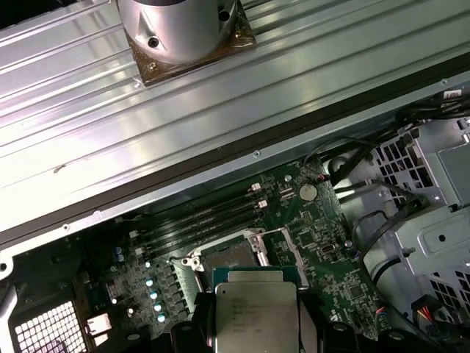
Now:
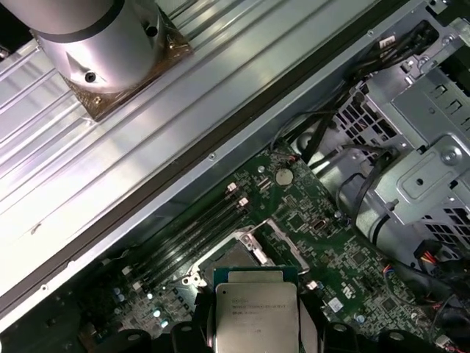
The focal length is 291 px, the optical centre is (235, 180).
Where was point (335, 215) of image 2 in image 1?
[346, 244]
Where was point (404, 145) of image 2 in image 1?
[437, 198]
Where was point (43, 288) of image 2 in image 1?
[65, 227]
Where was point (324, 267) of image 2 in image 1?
[319, 290]
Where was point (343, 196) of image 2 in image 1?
[358, 228]
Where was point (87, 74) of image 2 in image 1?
[151, 39]
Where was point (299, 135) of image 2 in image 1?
[334, 157]
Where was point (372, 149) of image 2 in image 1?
[402, 192]
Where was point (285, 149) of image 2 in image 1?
[316, 166]
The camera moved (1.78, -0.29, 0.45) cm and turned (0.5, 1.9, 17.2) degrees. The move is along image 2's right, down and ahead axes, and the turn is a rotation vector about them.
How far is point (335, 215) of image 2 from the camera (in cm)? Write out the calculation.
Same point in image 1: (346, 244)
Lens distortion: small
Without the rotation = (346, 244) rotated by (-0.5, -1.9, -17.2) degrees = (349, 212)
Parallax in x = 349 − 335 = 14 px
Pixels from centre = 349 − 235 = 114 px
Depth = (focal length × move right − pixels from centre × move ahead) ÷ parallax = (291 × 1.78 − 114 × 0.45) ÷ 14 = (517.98 − 51.3) ÷ 14 = 466.68 ÷ 14 = 33.3 cm
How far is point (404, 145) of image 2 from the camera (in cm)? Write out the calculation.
Same point in image 1: (437, 198)
Lens distortion: small
Without the rotation = (437, 198) rotated by (-0.5, -1.9, -17.2) degrees = (420, 142)
Parallax in x = 420 − 404 = 16 px
Pixels from centre = 420 − 235 = 185 px
Depth = (focal length × move right − pixels from centre × move ahead) ÷ parallax = (291 × 1.78 − 185 × 0.45) ÷ 16 = (517.98 − 83.25) ÷ 16 = 434.73 ÷ 16 = 27.2 cm
